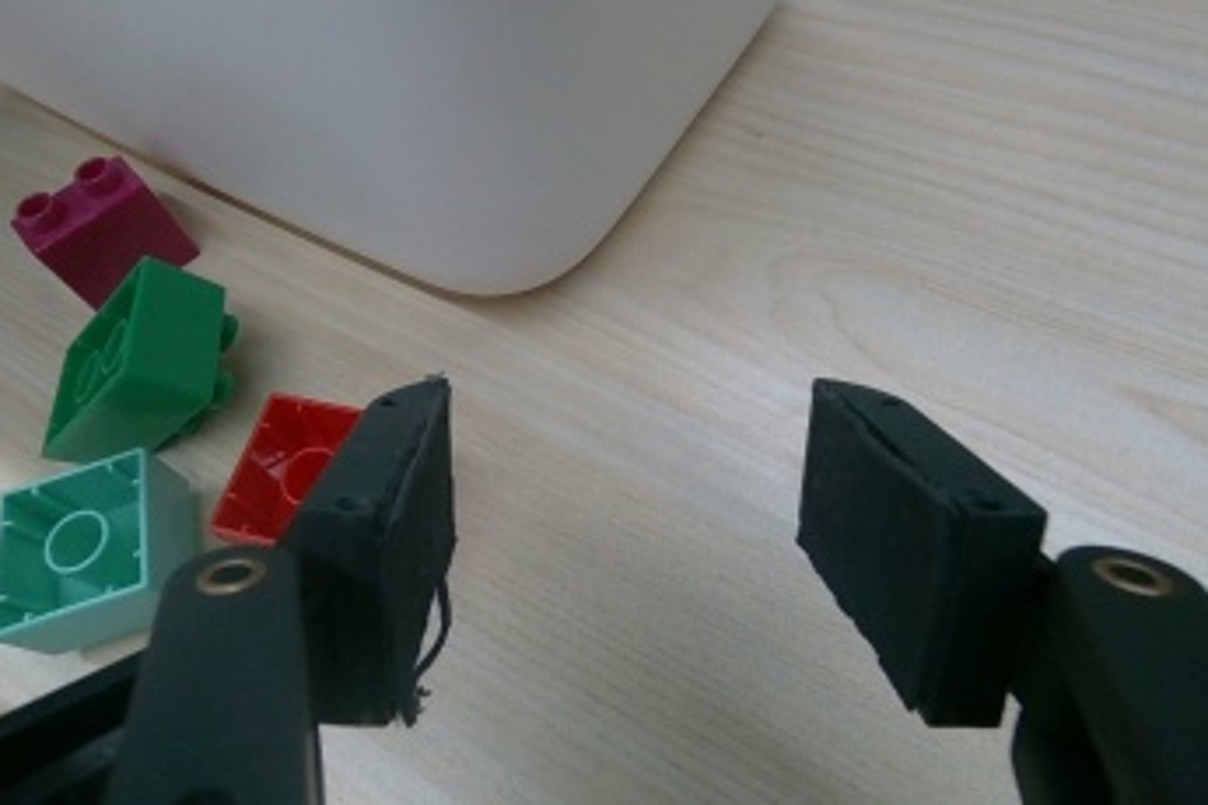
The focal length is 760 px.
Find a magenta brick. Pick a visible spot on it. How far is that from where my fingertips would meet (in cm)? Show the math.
Where the fingertips would meet: at (622, 428), depth ≈ 11.2 cm
Magenta brick: at (96, 225), depth ≈ 19.1 cm
Forward = object depth − fingertip depth = 19.1 − 11.2 = 7.9 cm
Right of the fingertips ≈ -12.6 cm
Down from the fingertips ≈ -4.7 cm
Distance = √(forward² + right² + down²) = √(7.9² + (-12.6)² + (-4.7)²) = 15.6 cm
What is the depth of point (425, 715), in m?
0.15
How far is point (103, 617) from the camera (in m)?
0.15
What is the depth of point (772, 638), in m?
0.15
